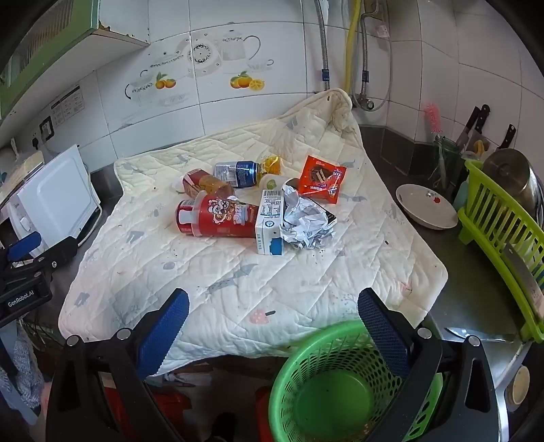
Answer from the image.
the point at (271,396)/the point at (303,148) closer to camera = the point at (271,396)
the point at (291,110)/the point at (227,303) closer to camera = the point at (227,303)
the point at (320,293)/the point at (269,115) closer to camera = the point at (320,293)
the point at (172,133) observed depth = 0.549 meters
